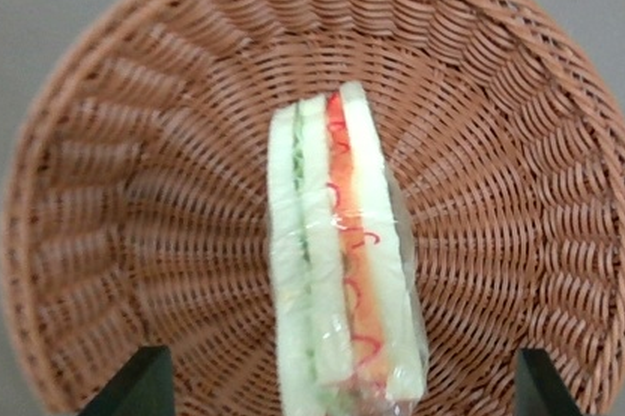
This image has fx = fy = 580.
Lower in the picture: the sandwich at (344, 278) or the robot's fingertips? The robot's fingertips.
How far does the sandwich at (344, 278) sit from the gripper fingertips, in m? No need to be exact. ~0.04 m.
